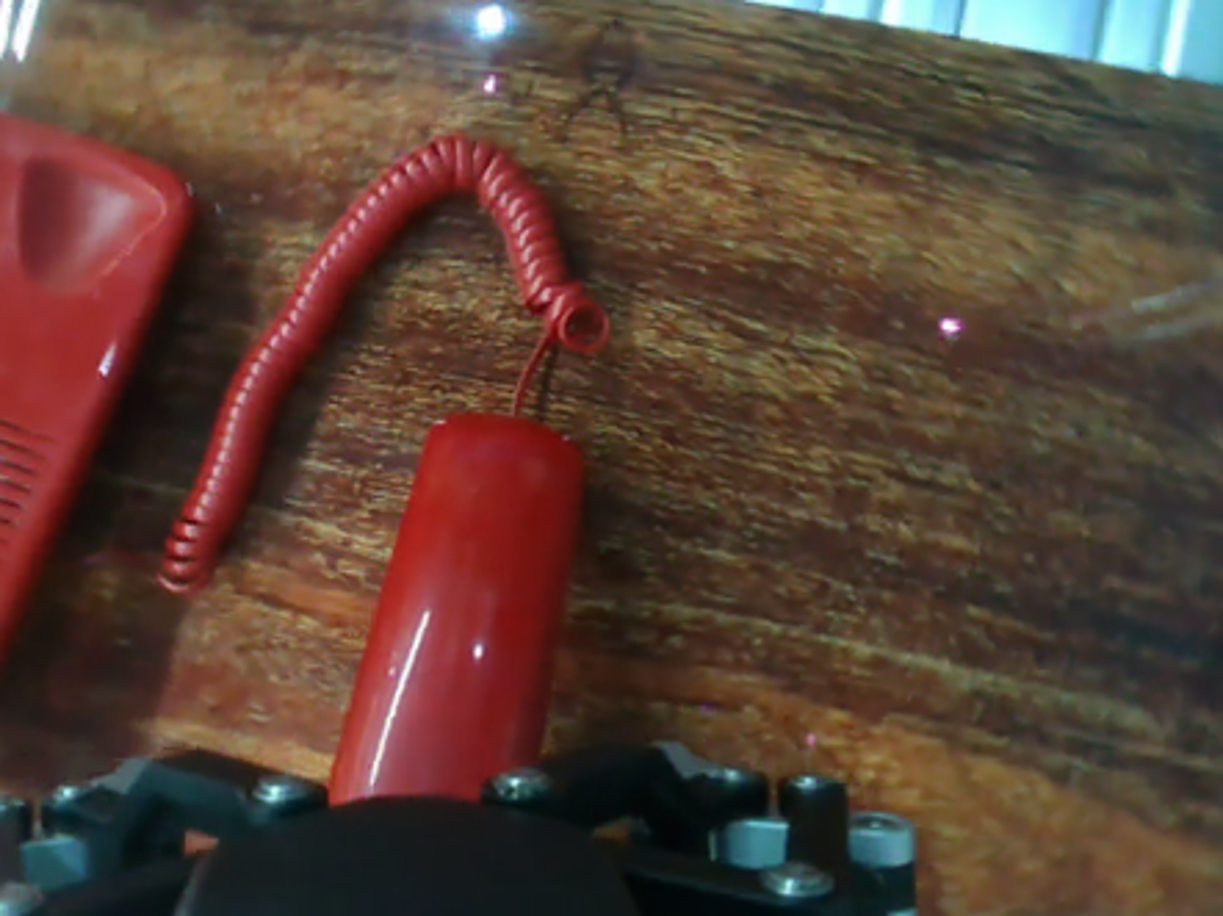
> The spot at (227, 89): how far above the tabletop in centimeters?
0.0cm
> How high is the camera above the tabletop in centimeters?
36.2cm
